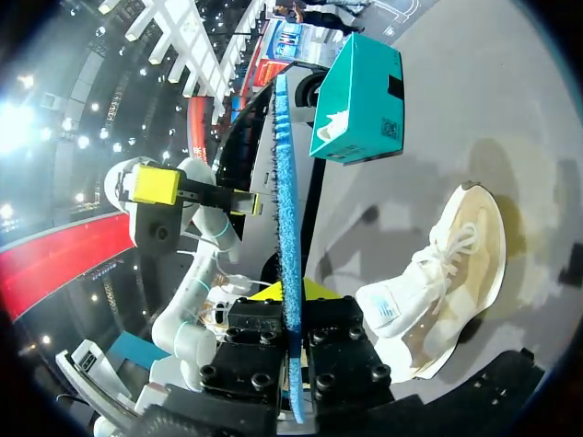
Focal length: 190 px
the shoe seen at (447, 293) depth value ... 138 mm.
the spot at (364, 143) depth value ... 395 mm.
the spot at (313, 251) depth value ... 975 mm.
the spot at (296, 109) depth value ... 701 mm.
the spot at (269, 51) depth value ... 4441 mm.
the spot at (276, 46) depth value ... 4392 mm.
